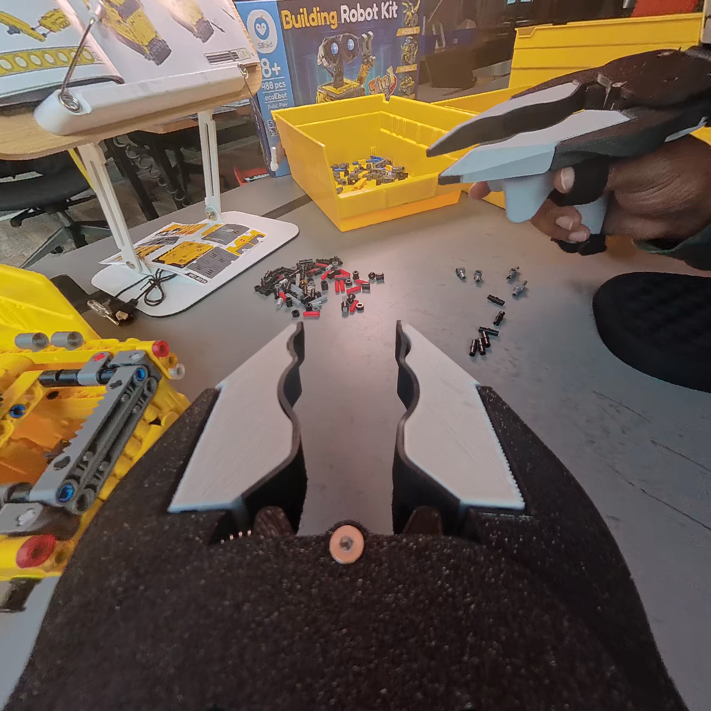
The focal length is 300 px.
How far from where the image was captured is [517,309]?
0.278 meters

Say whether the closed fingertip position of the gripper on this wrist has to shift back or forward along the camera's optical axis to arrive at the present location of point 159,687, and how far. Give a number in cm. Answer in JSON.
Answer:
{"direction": "back", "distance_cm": 11.5}

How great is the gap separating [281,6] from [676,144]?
553 mm

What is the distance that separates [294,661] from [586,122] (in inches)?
10.44

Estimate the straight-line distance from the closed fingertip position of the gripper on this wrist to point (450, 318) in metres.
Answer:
0.153

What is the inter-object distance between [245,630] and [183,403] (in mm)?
136

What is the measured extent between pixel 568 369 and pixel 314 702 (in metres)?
0.255

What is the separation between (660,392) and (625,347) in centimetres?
3.7

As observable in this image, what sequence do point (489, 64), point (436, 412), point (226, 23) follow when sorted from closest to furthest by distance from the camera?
point (436, 412) < point (226, 23) < point (489, 64)

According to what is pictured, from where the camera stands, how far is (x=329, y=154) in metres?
0.570

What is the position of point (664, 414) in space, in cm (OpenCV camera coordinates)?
(20.4, 3.9, 19.7)

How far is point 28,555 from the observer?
0.264 ft

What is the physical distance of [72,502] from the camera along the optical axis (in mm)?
95

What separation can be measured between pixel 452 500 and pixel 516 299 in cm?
27.5

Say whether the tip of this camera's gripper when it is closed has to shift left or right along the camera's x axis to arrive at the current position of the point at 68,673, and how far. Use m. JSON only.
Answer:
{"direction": "left", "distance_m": 0.039}

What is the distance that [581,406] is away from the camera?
0.205 m

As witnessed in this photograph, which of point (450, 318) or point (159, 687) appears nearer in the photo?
point (159, 687)

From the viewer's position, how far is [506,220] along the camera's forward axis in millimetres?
399

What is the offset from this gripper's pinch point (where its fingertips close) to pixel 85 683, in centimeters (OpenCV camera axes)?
(-3.5, 5.6, -11.4)

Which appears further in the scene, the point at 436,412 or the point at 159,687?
the point at 436,412

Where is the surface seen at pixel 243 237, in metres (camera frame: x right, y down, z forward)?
(-0.148, -0.156, 0.395)

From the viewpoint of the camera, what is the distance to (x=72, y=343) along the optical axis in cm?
13.3

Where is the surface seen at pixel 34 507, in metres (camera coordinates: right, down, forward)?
(-0.094, 0.045, 0.088)

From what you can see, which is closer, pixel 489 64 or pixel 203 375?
pixel 203 375

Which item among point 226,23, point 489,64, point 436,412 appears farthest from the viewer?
point 489,64

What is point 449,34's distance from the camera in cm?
80.0

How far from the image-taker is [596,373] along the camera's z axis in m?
0.222
